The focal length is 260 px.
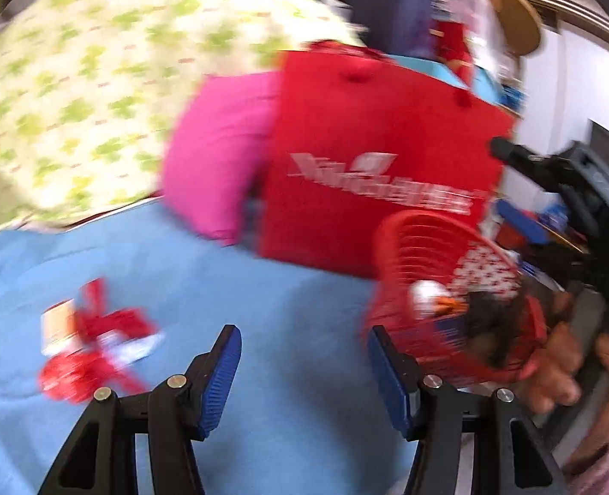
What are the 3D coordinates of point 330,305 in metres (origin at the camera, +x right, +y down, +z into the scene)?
(0.040, 0.088, 0.395)

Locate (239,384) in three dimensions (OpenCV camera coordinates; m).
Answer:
(-0.076, 0.158, 0.271)

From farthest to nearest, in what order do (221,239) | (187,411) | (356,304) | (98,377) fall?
(221,239) > (356,304) > (98,377) > (187,411)

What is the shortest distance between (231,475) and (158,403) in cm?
21.5

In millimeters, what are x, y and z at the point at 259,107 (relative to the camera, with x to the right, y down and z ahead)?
(-77, -247, 412)

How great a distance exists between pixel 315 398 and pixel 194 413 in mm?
245

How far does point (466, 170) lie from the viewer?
26.8cm

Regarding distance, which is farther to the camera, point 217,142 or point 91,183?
point 91,183

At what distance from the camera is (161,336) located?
306 mm

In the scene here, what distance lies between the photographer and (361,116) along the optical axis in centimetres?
25.2

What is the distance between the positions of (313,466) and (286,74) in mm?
428

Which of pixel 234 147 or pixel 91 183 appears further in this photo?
pixel 91 183

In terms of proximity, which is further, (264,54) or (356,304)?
(264,54)

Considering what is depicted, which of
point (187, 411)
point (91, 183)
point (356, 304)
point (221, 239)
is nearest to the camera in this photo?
point (187, 411)

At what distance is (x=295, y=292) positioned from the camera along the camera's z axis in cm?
41.0

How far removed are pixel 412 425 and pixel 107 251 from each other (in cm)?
59.6

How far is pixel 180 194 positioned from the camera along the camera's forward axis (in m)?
0.481

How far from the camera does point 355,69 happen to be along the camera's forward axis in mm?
220

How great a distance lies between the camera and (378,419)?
0.248 metres

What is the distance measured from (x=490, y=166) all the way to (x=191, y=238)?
538mm

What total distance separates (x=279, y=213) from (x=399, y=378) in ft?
1.002

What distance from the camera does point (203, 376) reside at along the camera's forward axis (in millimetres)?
76

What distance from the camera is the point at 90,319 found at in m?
0.249
